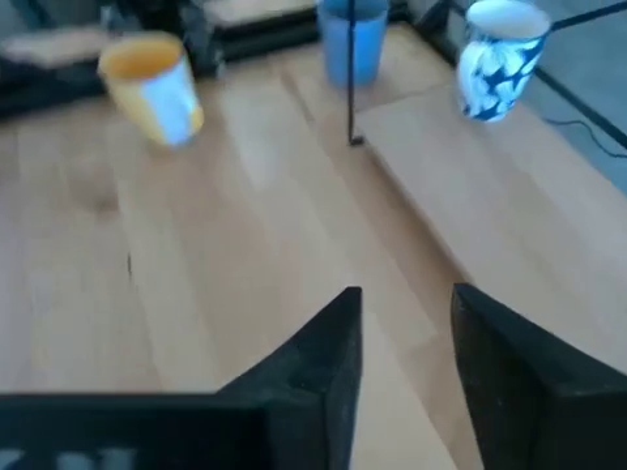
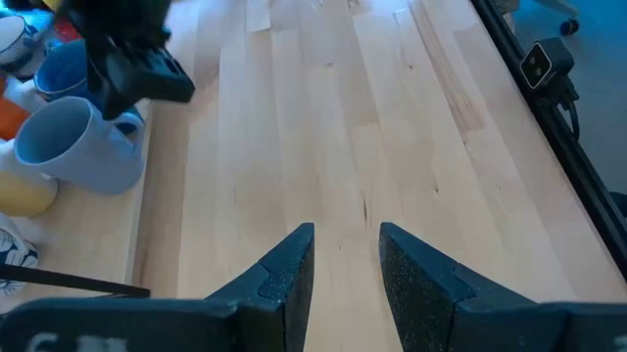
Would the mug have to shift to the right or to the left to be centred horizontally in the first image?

right

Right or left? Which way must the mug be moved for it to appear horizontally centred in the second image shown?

right

